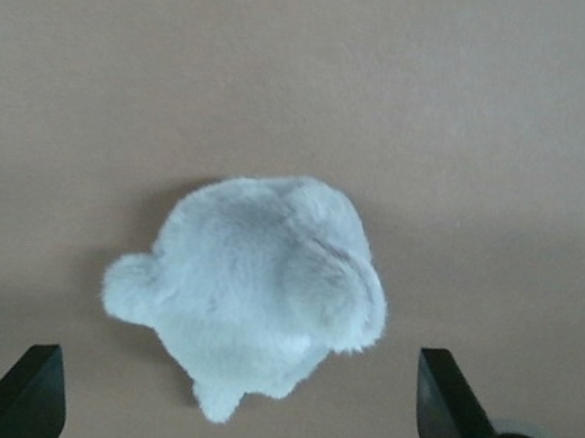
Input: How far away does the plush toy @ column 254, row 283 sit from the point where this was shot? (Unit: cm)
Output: 20.8cm
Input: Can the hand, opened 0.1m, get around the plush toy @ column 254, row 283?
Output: Yes
